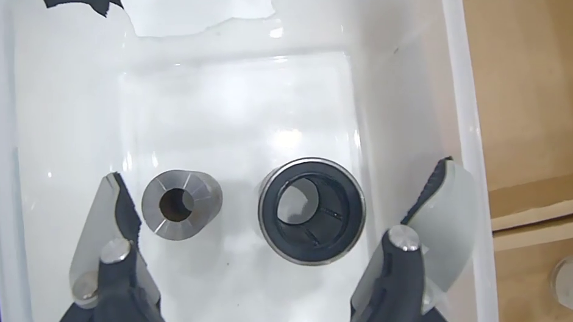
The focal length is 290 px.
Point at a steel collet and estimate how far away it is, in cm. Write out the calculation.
Pixel: (180, 207)
Edge pixels: (156, 177), (205, 226)
Span in the image = √((205 - 156)² + (226 - 177)²) = 69 px
Actual span ≈ 3.6 cm
Depth = focal length × actual span / span in the image = 290 × 3.6 / 69 = 15.1 cm
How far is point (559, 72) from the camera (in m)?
0.213
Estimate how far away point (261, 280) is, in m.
0.204
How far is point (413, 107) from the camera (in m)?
0.145
